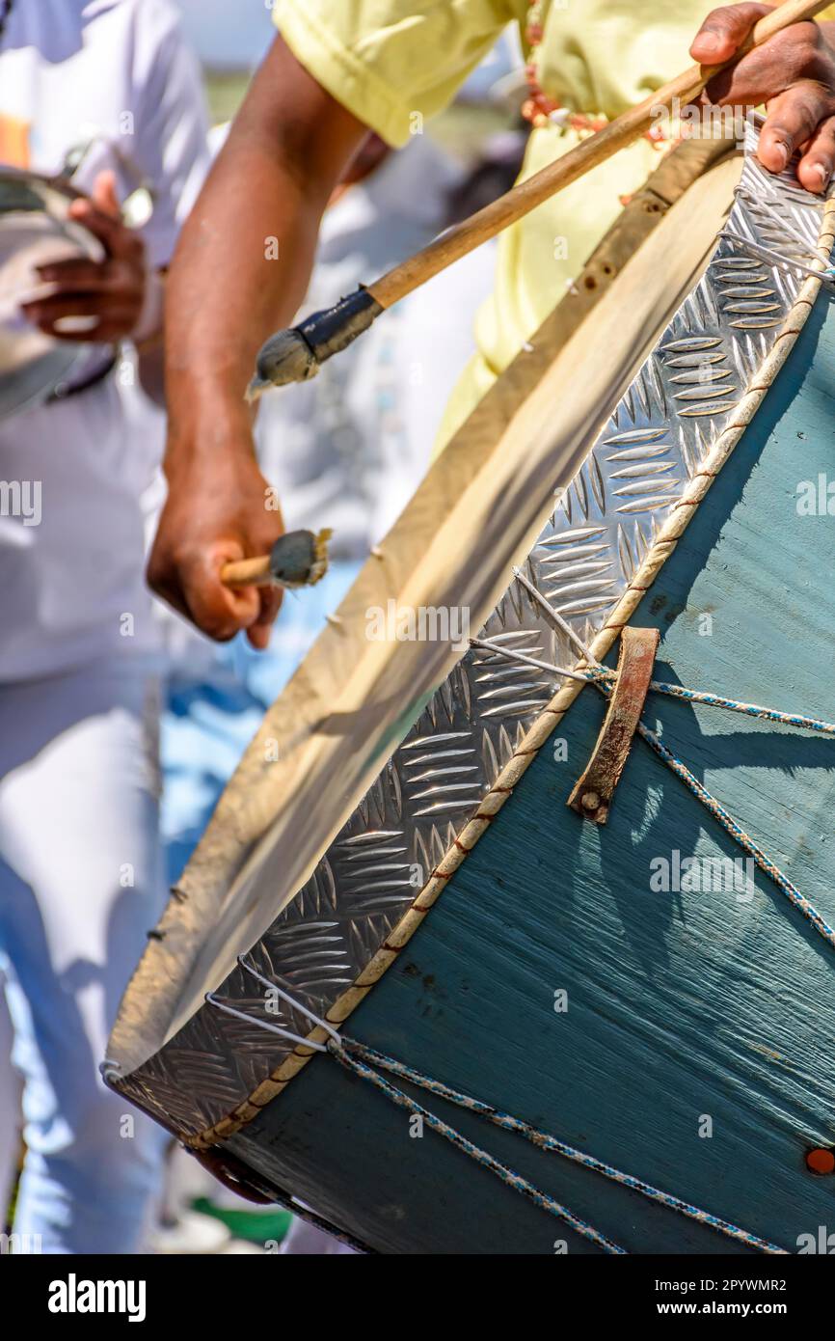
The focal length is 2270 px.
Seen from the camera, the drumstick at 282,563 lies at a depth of 135 cm.
